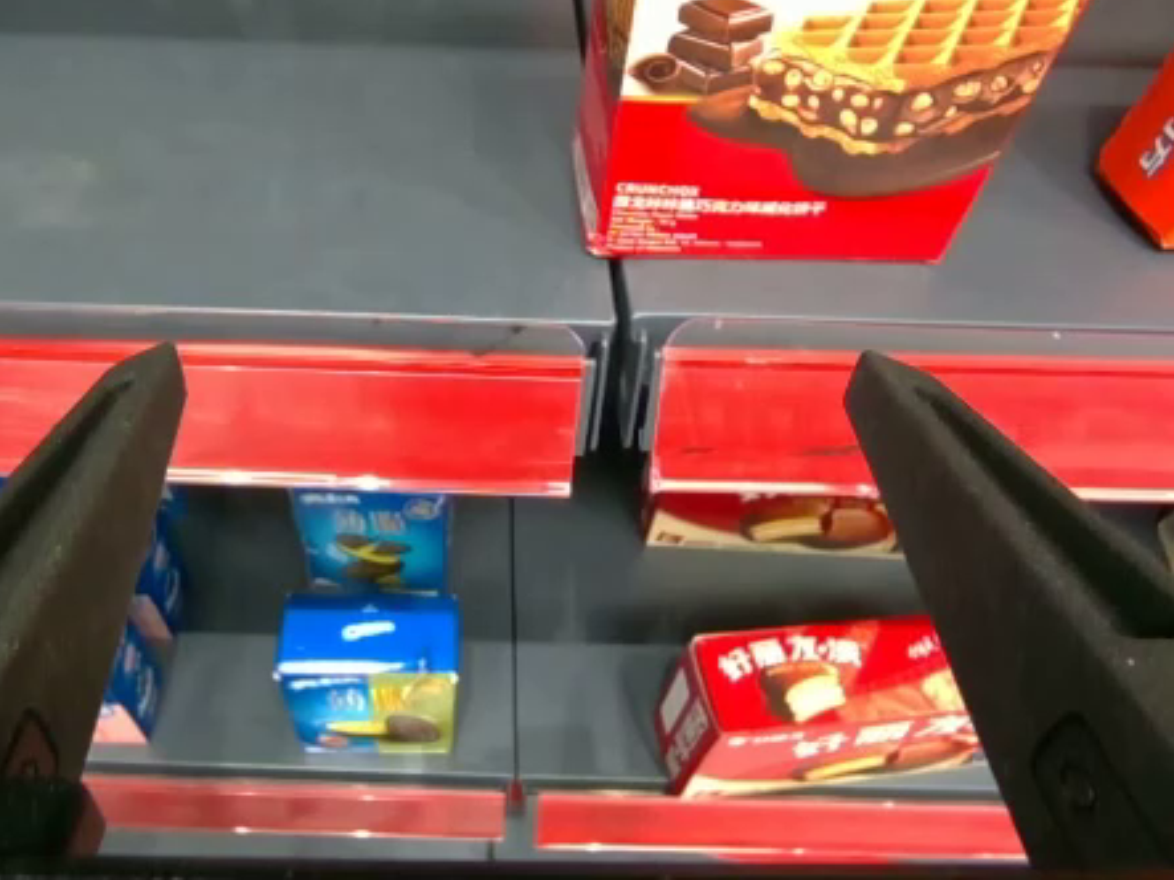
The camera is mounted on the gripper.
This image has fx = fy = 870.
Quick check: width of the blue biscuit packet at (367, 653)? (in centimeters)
About 9.6 centimeters, judging by the image.

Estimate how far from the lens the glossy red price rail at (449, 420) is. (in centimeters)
I'd say 23.0 centimeters.

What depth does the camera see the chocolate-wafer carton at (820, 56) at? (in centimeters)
Depth: 19.5 centimeters.

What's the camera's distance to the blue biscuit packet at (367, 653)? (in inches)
18.3 inches or so.

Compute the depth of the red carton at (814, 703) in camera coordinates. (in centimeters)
It's 46.7 centimeters away.

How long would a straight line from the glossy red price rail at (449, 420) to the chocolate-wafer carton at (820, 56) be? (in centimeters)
My estimate is 12.3 centimeters.

